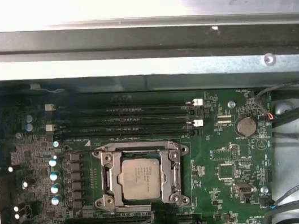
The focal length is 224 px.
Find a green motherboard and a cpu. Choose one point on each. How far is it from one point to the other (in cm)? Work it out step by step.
Green motherboard: pixel (224, 175), depth ~ 24.7 cm
Cpu: pixel (140, 178), depth ~ 23.8 cm
Gap in the image plane ~ 9.2 cm
Depth gap = 24.7 - 23.8 = 0.9 cm
Total distance = sqrt(gap in the image plane**2 + depth gap**2) = sqrt(9.2**2 + 0.9**2) = 9.2 cm
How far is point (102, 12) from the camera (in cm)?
25.9
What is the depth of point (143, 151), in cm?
24.0
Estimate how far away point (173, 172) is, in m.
0.240
